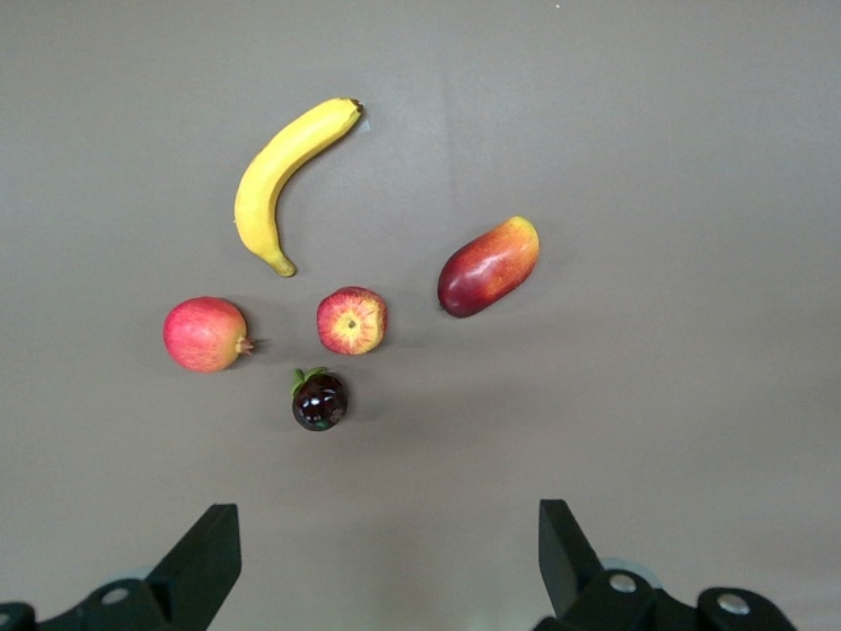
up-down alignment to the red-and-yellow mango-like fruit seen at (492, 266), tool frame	Up by 86 mm.
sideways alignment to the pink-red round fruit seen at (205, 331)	Left by 202 mm.
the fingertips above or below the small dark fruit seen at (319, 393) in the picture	Below.
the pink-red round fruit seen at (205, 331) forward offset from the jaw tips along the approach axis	329 mm.
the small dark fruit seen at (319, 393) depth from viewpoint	524 mm.
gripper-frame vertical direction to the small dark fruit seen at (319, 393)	Down.
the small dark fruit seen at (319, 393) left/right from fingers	Left by 98 mm.
